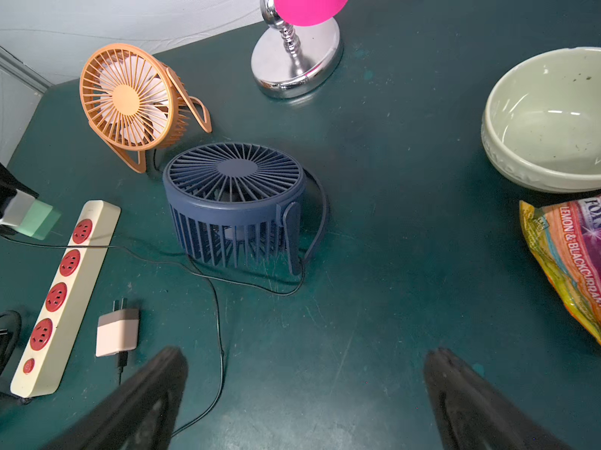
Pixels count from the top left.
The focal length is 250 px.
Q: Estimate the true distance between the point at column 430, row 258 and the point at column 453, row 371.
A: That's roughly 19.0 centimeters.
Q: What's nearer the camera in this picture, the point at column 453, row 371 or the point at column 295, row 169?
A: The point at column 453, row 371 is closest.
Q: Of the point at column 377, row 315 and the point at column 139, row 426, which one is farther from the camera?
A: That would be the point at column 377, row 315.
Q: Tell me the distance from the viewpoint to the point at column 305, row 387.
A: Maybe 24.9 centimeters.
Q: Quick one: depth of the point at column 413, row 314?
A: Maybe 24.1 centimeters.
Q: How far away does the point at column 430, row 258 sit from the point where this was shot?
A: The point at column 430, row 258 sits about 25.2 centimeters away.
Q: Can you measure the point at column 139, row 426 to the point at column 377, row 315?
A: Just about 21.4 centimeters.
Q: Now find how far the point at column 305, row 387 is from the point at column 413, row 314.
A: 12.3 centimeters or so.
